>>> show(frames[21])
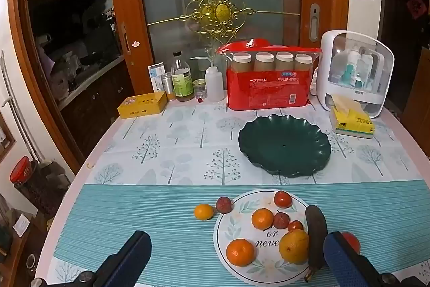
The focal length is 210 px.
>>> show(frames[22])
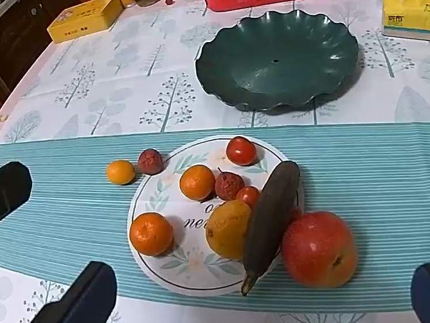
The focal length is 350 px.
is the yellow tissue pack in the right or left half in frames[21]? Right.
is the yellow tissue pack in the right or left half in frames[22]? Right.
